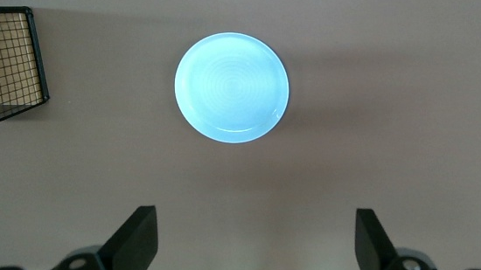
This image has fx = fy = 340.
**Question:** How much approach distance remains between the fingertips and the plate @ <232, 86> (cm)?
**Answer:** 40.3 cm.

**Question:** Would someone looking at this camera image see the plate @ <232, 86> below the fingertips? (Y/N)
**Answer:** N.

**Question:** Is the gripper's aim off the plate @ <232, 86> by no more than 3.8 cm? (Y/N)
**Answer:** N.

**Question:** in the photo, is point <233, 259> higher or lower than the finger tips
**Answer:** Lower.

